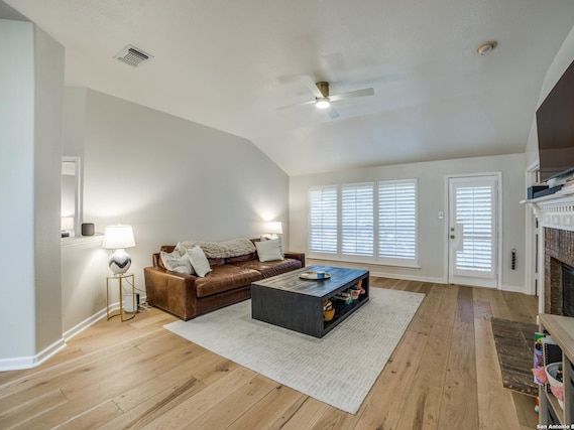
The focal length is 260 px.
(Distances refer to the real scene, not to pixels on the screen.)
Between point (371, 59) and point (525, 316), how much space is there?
351 cm

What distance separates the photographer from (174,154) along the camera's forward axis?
13.7ft

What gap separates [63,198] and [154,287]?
1.47 m

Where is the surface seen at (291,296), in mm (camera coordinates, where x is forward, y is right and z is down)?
(2821, 54, 876)

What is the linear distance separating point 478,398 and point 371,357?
780mm

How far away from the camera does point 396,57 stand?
2.50 metres

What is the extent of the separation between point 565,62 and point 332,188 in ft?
13.3

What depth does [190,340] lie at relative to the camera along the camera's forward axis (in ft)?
8.83

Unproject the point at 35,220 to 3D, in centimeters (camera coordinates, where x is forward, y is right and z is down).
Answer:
(233, -210, 4)

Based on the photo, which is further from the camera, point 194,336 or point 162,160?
point 162,160

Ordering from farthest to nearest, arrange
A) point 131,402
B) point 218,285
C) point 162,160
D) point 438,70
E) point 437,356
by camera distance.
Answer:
point 162,160, point 218,285, point 438,70, point 437,356, point 131,402

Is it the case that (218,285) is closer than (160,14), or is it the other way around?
(160,14)

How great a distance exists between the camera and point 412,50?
2.38 m

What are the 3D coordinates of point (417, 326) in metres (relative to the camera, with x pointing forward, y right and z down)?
(2.90, 1.48, 1.27)

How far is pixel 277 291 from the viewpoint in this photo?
293cm

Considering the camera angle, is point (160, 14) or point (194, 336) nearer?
point (160, 14)

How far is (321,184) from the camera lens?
6.12 meters

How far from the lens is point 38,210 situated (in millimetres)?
2360

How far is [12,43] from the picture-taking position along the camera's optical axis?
90.1 inches

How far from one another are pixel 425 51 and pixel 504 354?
2777 mm

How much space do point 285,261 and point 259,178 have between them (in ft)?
6.47

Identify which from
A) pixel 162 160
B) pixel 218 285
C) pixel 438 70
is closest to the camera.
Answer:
pixel 438 70

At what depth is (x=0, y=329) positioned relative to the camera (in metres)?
2.29
